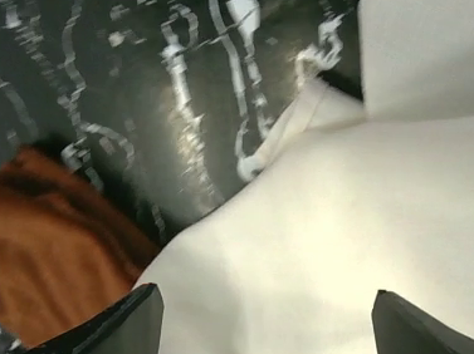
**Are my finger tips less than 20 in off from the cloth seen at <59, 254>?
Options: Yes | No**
Yes

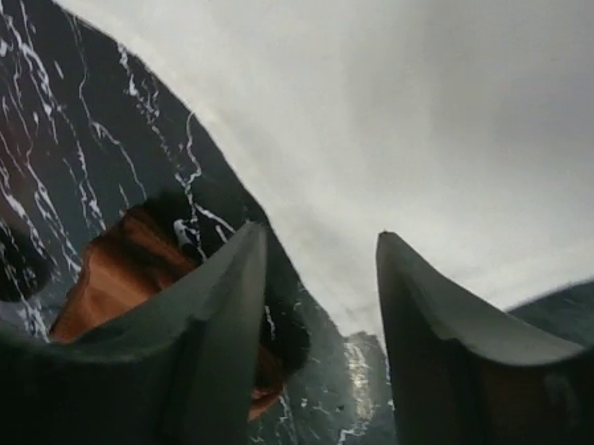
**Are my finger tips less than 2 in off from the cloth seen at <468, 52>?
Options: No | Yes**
No

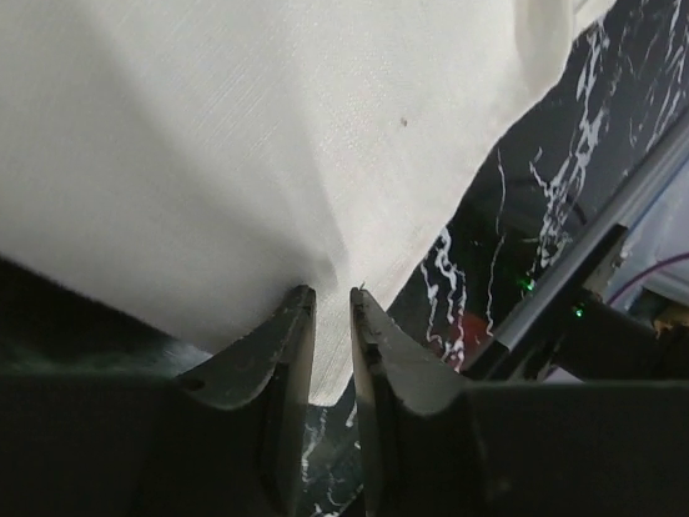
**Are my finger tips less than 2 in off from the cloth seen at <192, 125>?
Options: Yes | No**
No

